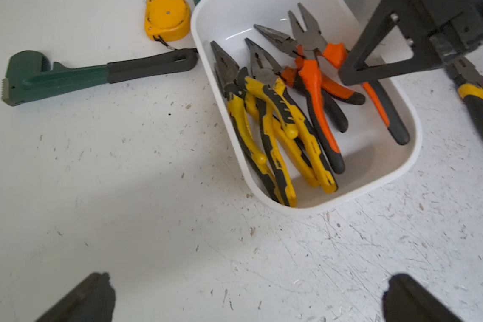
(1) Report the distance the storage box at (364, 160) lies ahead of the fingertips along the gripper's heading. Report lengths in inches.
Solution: 7.5 in ahead.
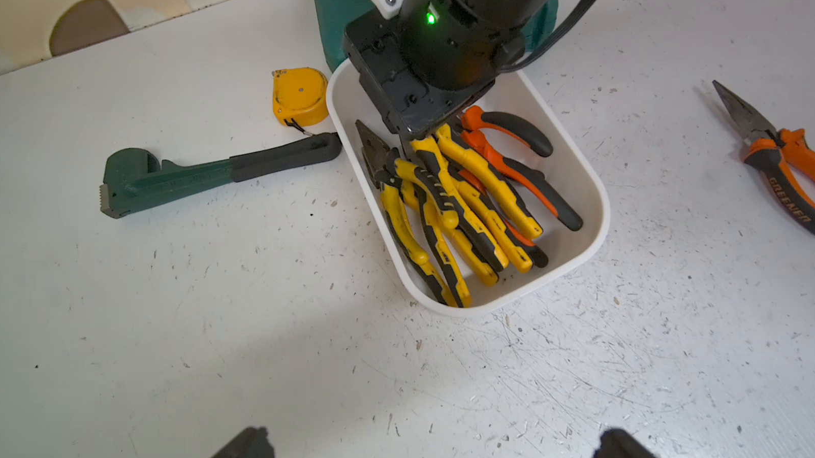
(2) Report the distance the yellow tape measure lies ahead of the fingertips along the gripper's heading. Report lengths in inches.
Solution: 12.4 in ahead.
